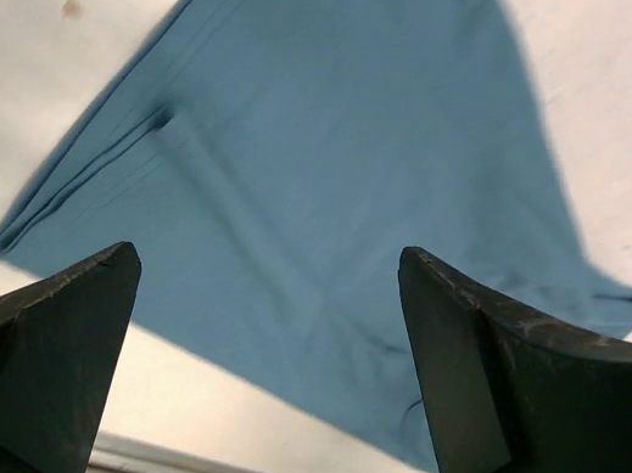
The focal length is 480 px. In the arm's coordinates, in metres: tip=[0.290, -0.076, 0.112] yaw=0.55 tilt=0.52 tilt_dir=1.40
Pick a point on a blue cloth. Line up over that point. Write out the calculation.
Blue cloth: pixel (329, 112)
Spot straight below the gripper: (199, 142)
Offset right in the picture ~ 0.069 m
Offset up in the picture ~ 0.008 m
Picture right, in the arm's axes = (cos(yaw), sin(yaw)) = (cos(0.55), sin(0.55)) = (0.853, 0.523)
Picture up, in the arm's axes = (-sin(yaw), cos(yaw)) = (-0.523, 0.853)
Move = offset right * picture right + offset up * picture up = 0.069 * (0.853, 0.523) + 0.008 * (-0.523, 0.853) = (0.055, 0.043) m
New position = tip + move = (0.290, -0.076) + (0.055, 0.043) = (0.345, -0.033) m
Length of the move = sqrt(0.055**2 + 0.043**2) = 0.070 m
Lined up before moving (within 0.02 m)? 0.070 >= 0.02, so no
